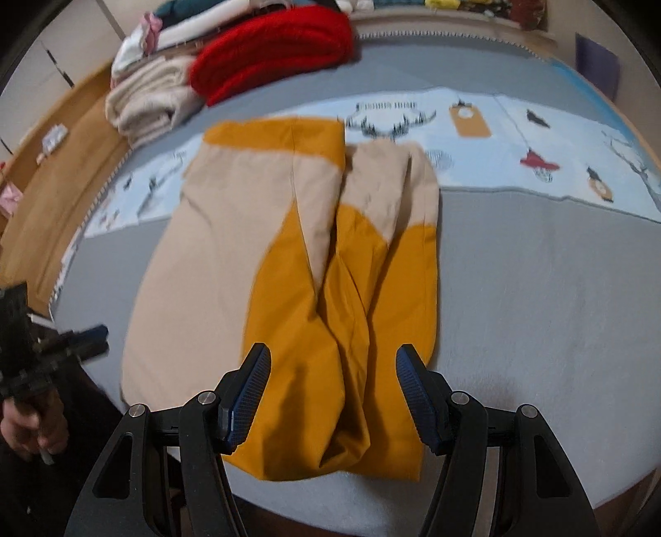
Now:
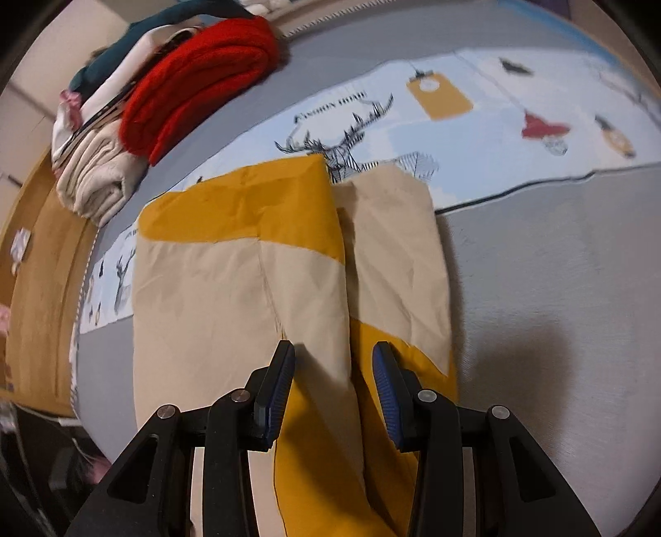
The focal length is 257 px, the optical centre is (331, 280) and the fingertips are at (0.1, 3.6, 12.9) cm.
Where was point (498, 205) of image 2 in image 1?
[486, 197]
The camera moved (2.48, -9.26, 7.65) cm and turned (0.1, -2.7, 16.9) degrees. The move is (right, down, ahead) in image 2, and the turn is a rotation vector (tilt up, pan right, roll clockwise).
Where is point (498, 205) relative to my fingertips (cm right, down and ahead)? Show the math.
Same point in image 1: (486, 197)
Lens distortion: too large to triangulate
Depth ≈ 17.5 cm
Right of the camera ≈ 13.9 cm
Down from the camera ≈ -6.2 cm
Offset = (right, down, depth) - fingertips = (13.9, -6.2, 17.5) - (0.1, 3.6, 12.9) = (13.8, -9.8, 4.6) cm
Would the fingertips close on that exact spot? no
